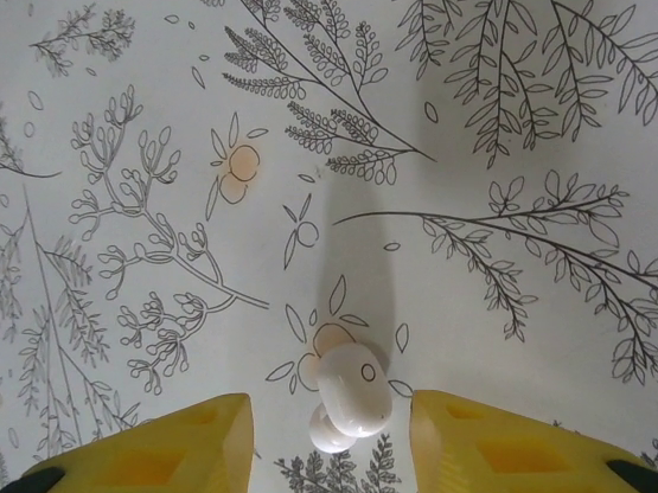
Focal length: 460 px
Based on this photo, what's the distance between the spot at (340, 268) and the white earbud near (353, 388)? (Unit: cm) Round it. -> 3 cm.
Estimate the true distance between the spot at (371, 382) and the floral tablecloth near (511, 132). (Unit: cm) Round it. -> 7 cm.
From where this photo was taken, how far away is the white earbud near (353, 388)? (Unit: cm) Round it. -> 12 cm.
